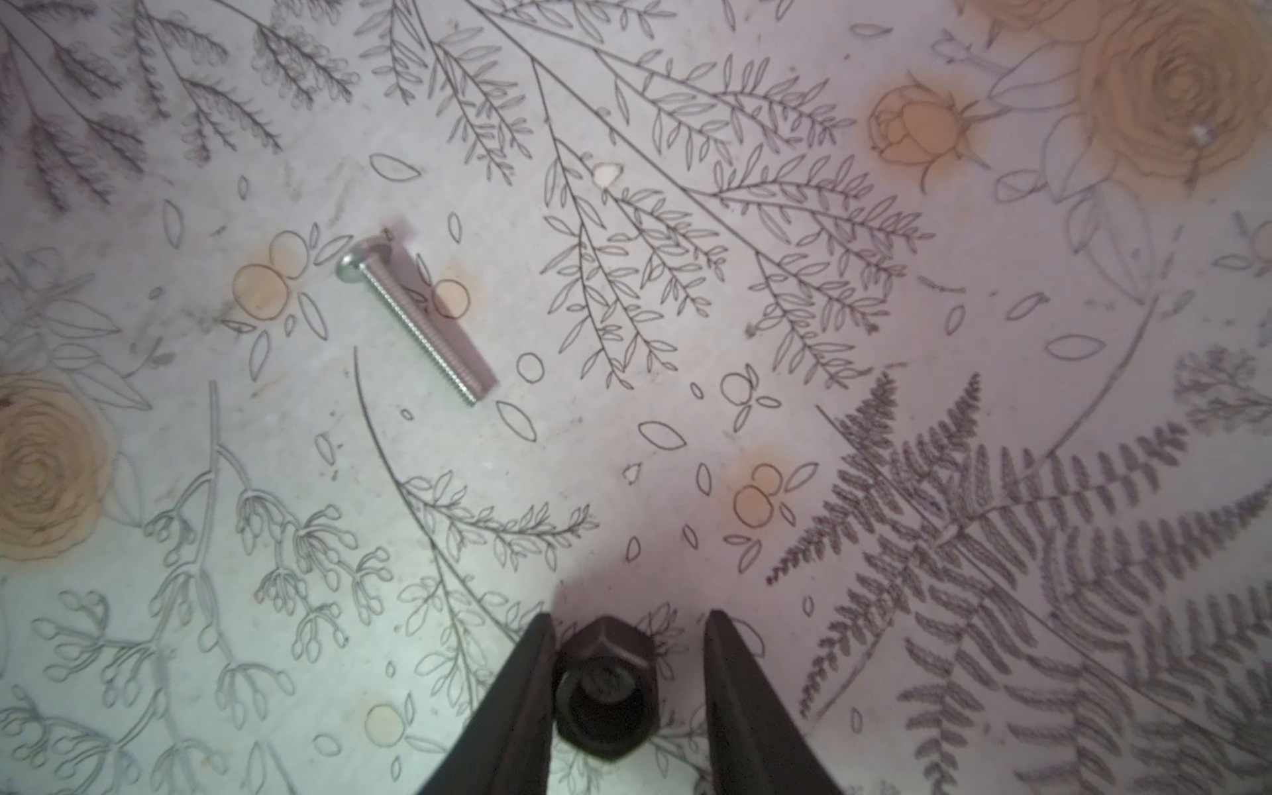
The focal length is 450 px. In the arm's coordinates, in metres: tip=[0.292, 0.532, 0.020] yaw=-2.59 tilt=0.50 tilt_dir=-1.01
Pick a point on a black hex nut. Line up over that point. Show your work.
Black hex nut: pixel (607, 666)
Spot straight below the gripper: (631, 644)
Offset right in the image ~ -0.005 m
Offset up in the image ~ 0.000 m
Image right, in the arm's axes = (cos(yaw), sin(yaw)) = (cos(-2.59), sin(-2.59)) = (-0.852, -0.524)
Image up, in the arm's axes = (-sin(yaw), cos(yaw)) = (0.524, -0.852)
Move = offset right * image right + offset up * image up = -0.005 * (-0.852, -0.524) + 0.000 * (0.524, -0.852) = (0.004, 0.003) m
New position = tip + move = (0.292, 0.532) + (0.004, 0.003) = (0.296, 0.535) m
Distance to move = sqrt(0.004**2 + 0.003**2) = 0.005 m
Lined up already (within 0.02 m)? 0.005 < 0.02, so yes
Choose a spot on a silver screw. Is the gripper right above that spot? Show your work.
Silver screw: pixel (364, 263)
Spot straight below the gripper: (631, 644)
Offset right in the image ~ -0.058 m
Offset up in the image ~ 0.076 m
Image right, in the arm's axes = (cos(yaw), sin(yaw)) = (cos(-2.59), sin(-2.59)) = (-0.852, -0.524)
Image up, in the arm's axes = (-sin(yaw), cos(yaw)) = (0.524, -0.852)
Move = offset right * image right + offset up * image up = -0.058 * (-0.852, -0.524) + 0.076 * (0.524, -0.852) = (0.089, -0.034) m
New position = tip + move = (0.292, 0.532) + (0.089, -0.034) = (0.381, 0.498) m
Distance to move = sqrt(0.089**2 + (-0.034)**2) = 0.095 m
Lined up (within 0.02 m)? 0.095 >= 0.02, so no
